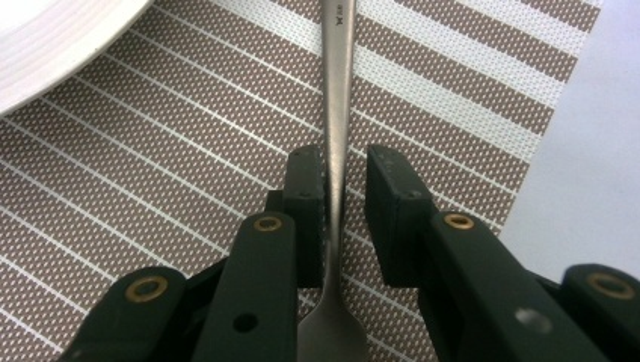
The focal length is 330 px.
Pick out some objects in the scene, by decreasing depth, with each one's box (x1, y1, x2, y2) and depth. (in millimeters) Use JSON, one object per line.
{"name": "brown striped placemat", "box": [0, 0, 599, 360], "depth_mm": 113}
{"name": "silver metal spoon", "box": [297, 0, 368, 362], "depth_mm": 100}
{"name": "white plate", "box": [0, 0, 151, 115], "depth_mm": 86}

